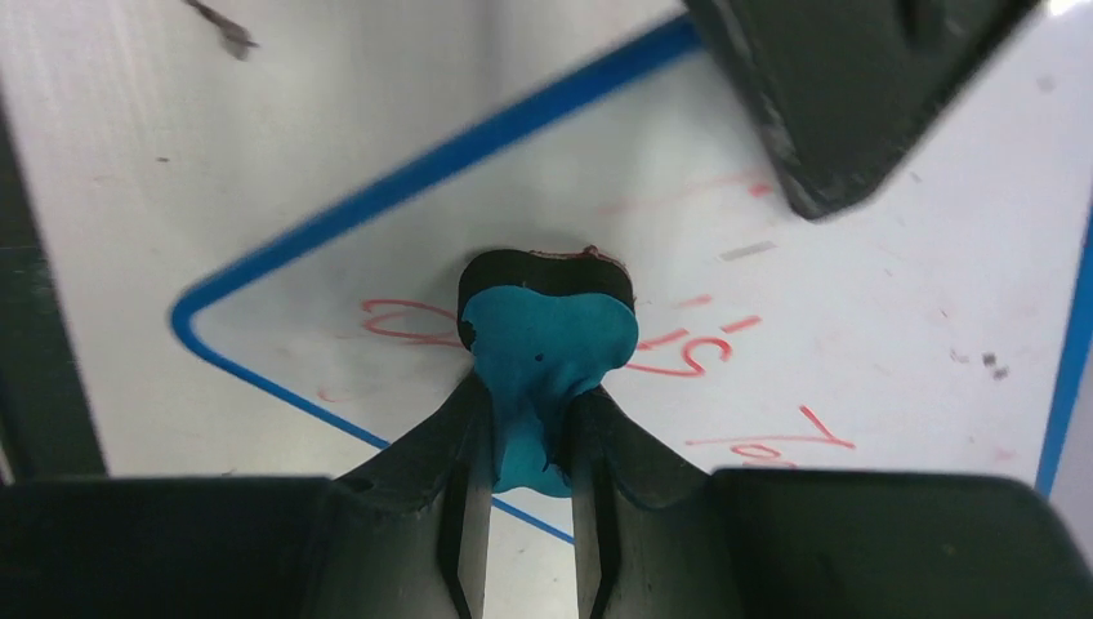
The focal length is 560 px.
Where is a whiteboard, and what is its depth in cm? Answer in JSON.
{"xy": [852, 344], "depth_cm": 14.7}
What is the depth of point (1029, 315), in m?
0.136
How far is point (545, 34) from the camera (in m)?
0.208
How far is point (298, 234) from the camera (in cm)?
19.6
